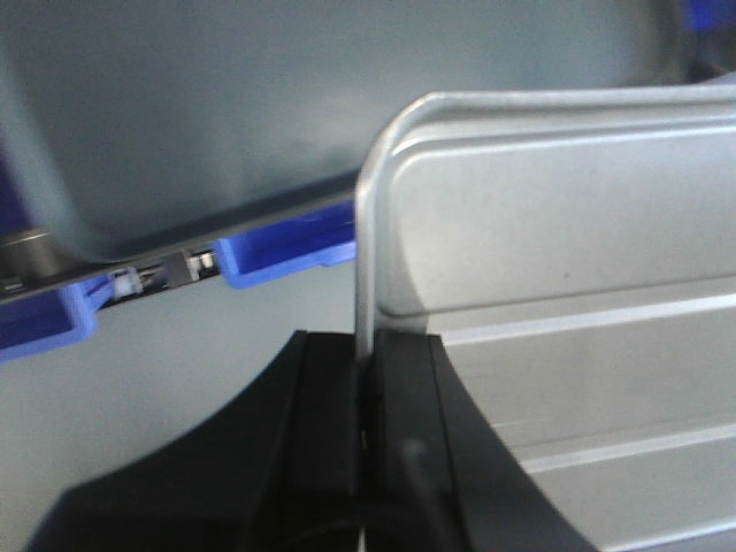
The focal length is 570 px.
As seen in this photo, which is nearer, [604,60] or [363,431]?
[363,431]

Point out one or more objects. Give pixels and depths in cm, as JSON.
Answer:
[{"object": "tray", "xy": [575, 323], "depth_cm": 16.0}]

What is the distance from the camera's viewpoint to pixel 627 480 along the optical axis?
18.9 cm

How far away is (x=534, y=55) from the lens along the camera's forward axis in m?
0.300

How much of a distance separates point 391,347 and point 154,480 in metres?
0.050

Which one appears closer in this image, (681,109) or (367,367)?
(367,367)

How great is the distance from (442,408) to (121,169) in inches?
9.59

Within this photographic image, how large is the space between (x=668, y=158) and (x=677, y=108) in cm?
1.3

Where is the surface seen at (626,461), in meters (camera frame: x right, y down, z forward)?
(0.089, 0.070, 0.187)

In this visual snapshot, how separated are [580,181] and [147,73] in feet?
0.713

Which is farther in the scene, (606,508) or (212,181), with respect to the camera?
(212,181)

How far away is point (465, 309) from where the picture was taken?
14.7 cm

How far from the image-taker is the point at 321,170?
0.974ft

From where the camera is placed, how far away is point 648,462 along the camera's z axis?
0.189 m

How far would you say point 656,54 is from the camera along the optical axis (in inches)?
12.20

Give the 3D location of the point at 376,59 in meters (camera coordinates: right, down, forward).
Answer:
(0.011, -0.097, 0.290)

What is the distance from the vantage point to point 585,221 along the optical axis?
149mm

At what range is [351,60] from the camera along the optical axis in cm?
28.9
